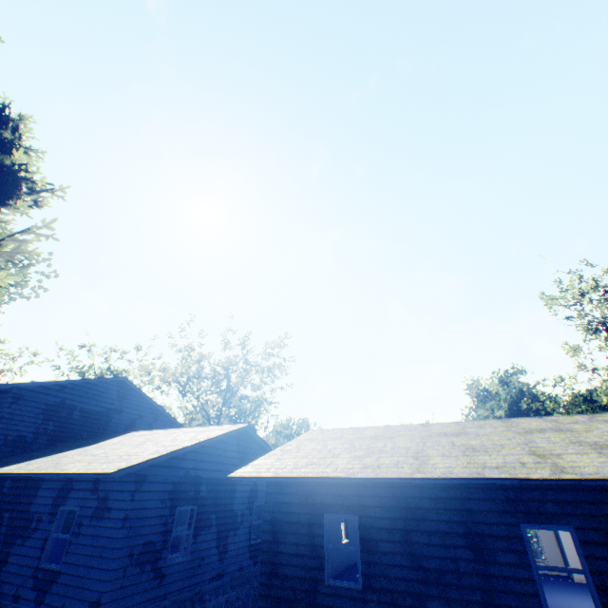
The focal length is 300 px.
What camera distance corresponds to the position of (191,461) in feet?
38.4

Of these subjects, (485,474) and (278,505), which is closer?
(485,474)

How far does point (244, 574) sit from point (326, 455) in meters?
7.54

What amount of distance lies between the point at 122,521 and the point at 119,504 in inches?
19.3

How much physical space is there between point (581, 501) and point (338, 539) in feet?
35.3

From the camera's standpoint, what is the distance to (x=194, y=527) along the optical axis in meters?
11.2

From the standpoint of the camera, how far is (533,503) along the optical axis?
7.34 meters

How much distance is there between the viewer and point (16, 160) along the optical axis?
376 inches

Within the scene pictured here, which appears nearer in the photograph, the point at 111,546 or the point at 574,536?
the point at 574,536

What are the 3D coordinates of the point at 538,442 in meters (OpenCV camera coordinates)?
(6.88, 4.06, 8.93)

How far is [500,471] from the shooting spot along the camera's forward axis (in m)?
7.11

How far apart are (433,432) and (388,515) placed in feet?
14.2

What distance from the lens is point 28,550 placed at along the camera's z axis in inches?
390

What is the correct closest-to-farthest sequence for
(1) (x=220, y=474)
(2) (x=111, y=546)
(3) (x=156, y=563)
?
(2) (x=111, y=546) → (3) (x=156, y=563) → (1) (x=220, y=474)

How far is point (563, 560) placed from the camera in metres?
13.8

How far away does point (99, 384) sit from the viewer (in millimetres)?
18859

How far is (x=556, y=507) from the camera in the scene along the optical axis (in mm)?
7148

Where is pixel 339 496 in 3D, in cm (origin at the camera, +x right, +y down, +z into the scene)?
(107, 578, 914)

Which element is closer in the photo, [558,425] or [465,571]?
[465,571]

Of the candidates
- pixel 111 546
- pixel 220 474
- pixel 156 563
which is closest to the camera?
pixel 111 546

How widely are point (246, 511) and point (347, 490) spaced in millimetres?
7388

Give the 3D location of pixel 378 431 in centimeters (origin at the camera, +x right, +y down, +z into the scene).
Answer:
(322, 551, 1312)

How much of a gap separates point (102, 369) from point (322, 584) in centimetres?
6416
